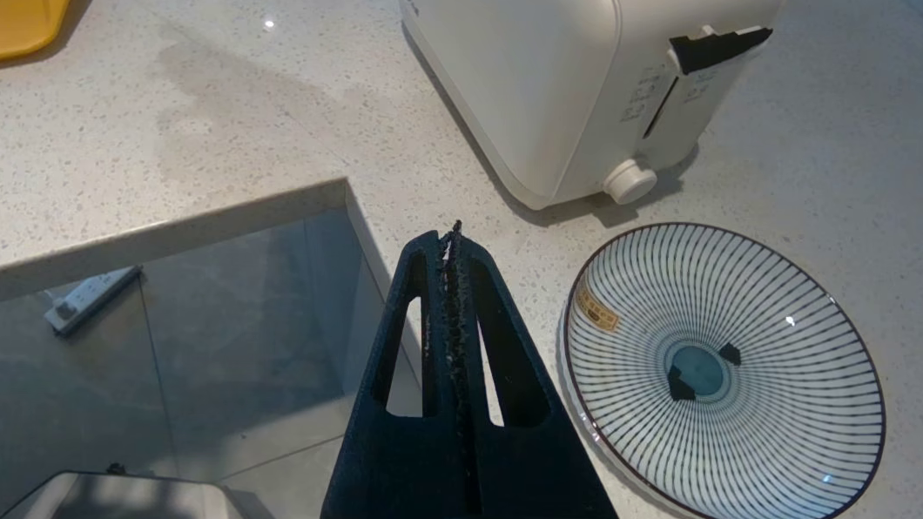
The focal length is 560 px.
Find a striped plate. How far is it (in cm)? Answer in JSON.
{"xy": [717, 367], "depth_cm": 36.8}
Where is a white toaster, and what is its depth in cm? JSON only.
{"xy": [585, 55], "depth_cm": 27.3}
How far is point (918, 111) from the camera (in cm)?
49.5
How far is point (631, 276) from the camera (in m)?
0.366
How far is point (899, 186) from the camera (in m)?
0.451
